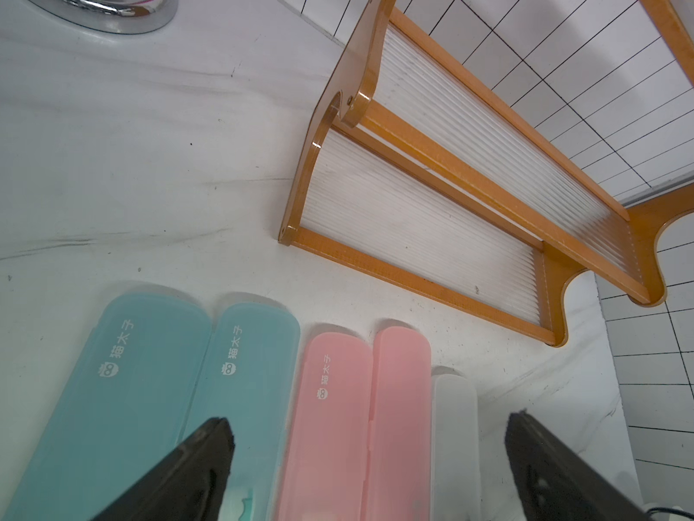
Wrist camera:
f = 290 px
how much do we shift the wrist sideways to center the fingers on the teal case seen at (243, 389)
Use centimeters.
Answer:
9.5 cm left.
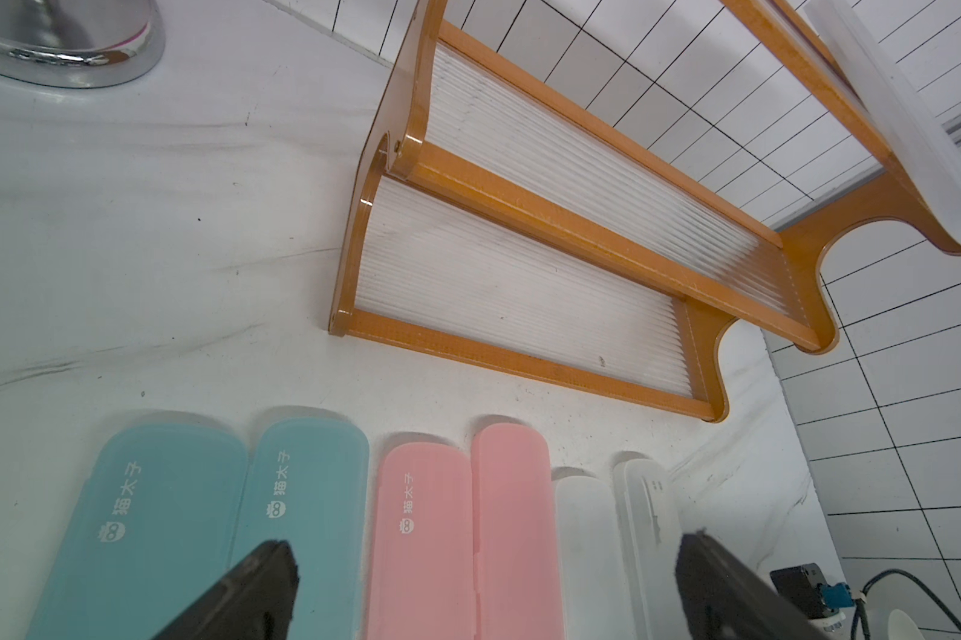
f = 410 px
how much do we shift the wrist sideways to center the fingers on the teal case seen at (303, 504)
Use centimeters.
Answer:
10.6 cm left.
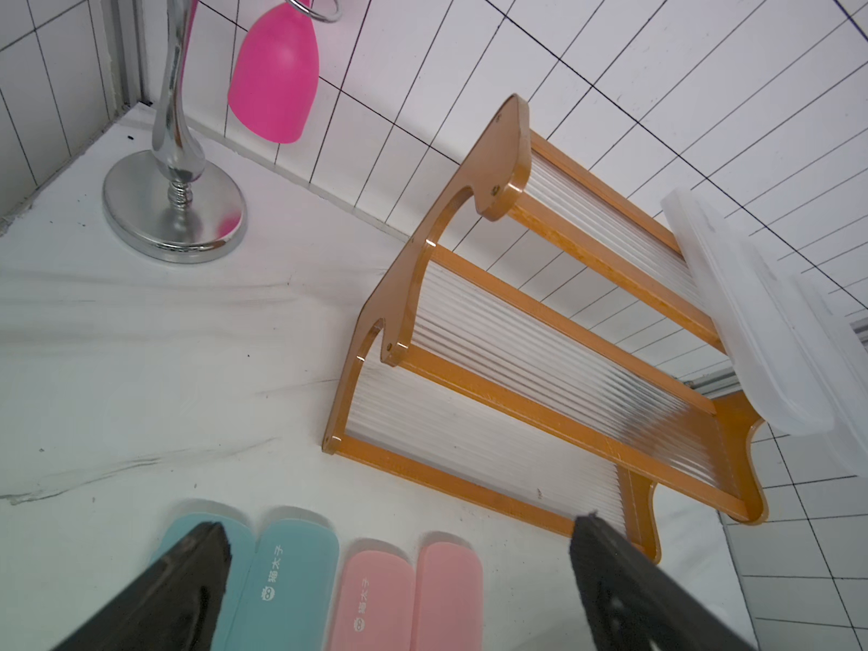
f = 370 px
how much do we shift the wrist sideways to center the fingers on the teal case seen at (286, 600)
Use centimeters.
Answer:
8.5 cm left.
